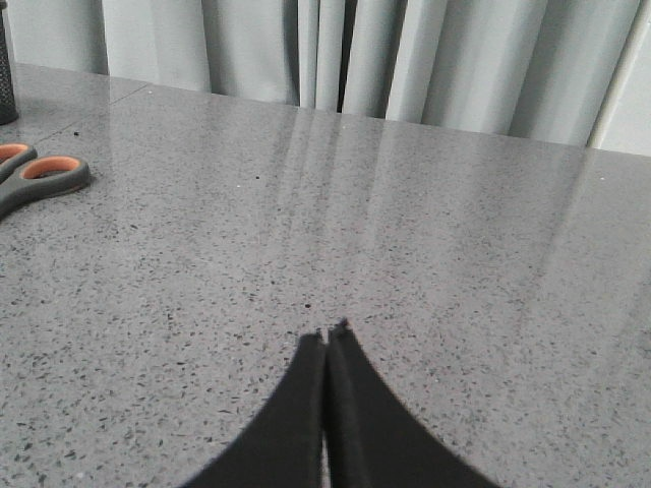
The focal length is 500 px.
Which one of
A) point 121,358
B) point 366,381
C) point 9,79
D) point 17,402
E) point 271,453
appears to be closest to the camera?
point 271,453

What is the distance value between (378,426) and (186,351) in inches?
6.44

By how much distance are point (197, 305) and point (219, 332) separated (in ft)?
0.08

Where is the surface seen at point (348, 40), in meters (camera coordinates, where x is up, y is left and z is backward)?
(0.244, -0.024, -0.632)

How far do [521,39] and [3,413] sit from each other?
0.62m

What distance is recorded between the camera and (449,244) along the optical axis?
0.34 m

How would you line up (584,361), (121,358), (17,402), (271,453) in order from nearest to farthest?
(271,453)
(17,402)
(121,358)
(584,361)

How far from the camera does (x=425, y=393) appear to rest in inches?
8.51

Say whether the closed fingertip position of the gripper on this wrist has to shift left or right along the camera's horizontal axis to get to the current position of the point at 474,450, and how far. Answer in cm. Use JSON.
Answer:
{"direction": "right", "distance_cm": 5.5}

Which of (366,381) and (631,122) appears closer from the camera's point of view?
(366,381)

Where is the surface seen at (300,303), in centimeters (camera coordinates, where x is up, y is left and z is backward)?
(-3.7, 1.5, -26.2)

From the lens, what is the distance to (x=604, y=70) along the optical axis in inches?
23.94

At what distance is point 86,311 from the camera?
23.5cm

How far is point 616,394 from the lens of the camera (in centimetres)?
23.1

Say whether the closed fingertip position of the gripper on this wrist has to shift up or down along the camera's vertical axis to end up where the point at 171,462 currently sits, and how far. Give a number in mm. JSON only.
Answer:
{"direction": "down", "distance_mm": 47}

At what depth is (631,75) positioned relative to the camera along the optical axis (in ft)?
1.99

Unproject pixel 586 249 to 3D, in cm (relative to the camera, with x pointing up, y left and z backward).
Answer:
(-1.2, -18.8, -36.7)

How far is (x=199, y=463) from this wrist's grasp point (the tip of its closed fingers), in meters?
0.09

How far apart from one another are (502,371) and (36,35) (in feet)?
2.19

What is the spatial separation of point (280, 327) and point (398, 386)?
63 mm

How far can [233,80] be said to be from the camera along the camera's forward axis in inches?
26.46

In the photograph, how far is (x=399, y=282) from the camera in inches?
11.57

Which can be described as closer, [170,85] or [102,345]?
[102,345]

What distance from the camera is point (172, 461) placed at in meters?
0.17

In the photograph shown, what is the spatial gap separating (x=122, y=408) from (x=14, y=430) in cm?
3.5

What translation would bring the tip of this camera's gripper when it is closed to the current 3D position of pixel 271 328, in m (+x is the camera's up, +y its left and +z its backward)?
(-0.014, 0.029, -0.124)

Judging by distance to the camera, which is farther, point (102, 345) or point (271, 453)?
point (102, 345)
